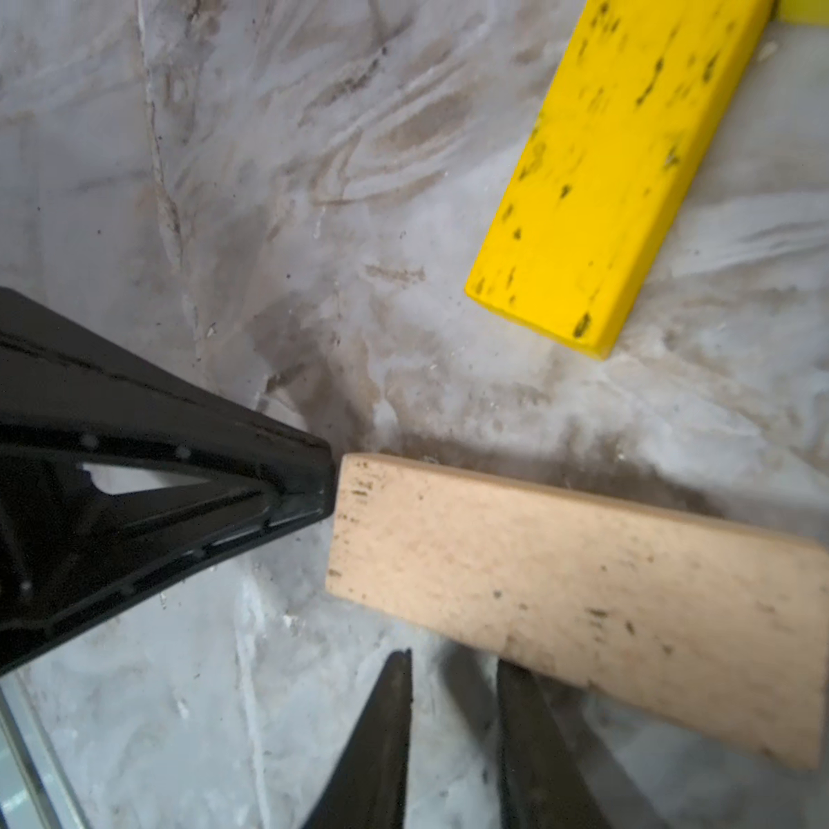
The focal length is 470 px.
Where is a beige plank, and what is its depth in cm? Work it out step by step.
Pixel: (675, 611)
Opposite edges: (564, 680), (606, 498)
Span in pixels = sqrt((606 - 564)^2 + (680 - 498)^2) = 187 px
Actual span: about 3.0 cm
Distance from the camera = focal length * actual span / span in pixels = 470 * 3.0 / 187 = 7.5 cm
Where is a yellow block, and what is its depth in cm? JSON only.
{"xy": [656, 59], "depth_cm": 8.0}
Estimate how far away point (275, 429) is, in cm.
10.6
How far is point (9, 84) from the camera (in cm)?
23.1
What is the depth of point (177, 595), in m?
0.15
